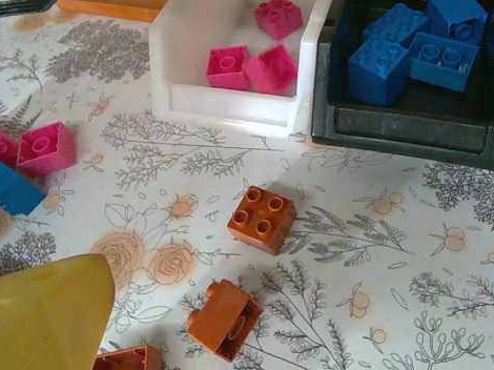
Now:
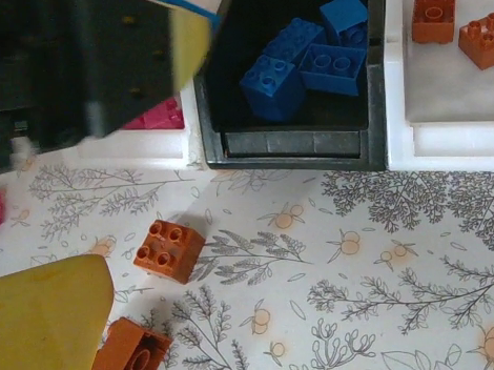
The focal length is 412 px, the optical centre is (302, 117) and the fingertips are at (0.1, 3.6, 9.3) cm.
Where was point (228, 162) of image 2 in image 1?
[336, 138]
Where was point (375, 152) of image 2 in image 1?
out of view
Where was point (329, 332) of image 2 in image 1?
[434, 326]
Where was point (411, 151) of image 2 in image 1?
out of view
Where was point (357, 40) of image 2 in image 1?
[463, 36]
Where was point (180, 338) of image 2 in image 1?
[271, 309]
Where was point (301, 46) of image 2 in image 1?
[406, 33]
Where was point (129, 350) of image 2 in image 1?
[234, 314]
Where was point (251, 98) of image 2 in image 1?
[356, 77]
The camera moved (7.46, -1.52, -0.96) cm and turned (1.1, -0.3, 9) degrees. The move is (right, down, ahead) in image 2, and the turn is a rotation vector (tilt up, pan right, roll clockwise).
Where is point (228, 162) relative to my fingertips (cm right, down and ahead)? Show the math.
Match in image 1: (336, 138)
Lens distortion: small
Without the rotation = (336, 138) rotated by (-1.1, 0.3, -9) degrees = (342, 140)
Disparity in x = 342 - 228 = 114 px
Pixels from centre = 342 - 302 = 40 px
Depth = (focal length × move right - pixels from centre × move ahead) / disparity = (412 × 7.46 - 40 × (-0.96)) / 114 = (3073.52 - (-38.4)) / 114 = 3111.92 / 114 = 27.3 cm
Right of the camera = (x - centre x) × depth / focal length = (228 - 302) × 27.3 / 412 = -4.9 cm
Down from the camera = (y - centre y) × depth / focal length = (162 - 117) × 27.3 / 412 = 3.0 cm
From the fingertips = (right, down, depth) - fingertips = (-4.9, 3.0, 27.3) - (0.1, 3.6, 9.3) = (-5.0, -0.6, 18.0) cm
Would the fingertips close on that exact spot? no
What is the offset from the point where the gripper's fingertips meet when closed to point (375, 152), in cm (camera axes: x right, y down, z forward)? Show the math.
Match in image 1: out of view, so can't triangulate
Depth by eye ≈ 24.6 cm
Right of the camera = (x - centre x) × depth / focal length = (375 - 302) × 24.6 / 412 = 4.4 cm
Down from the camera = (y - centre y) × depth / focal length = (152 - 117) × 24.6 / 412 = 2.1 cm
From the fingertips = (right, down, depth) - fingertips = (4.4, 2.1, 24.6) - (0.1, 3.6, 9.3) = (4.3, -1.5, 15.3) cm
Would the fingertips close on that exact spot? no
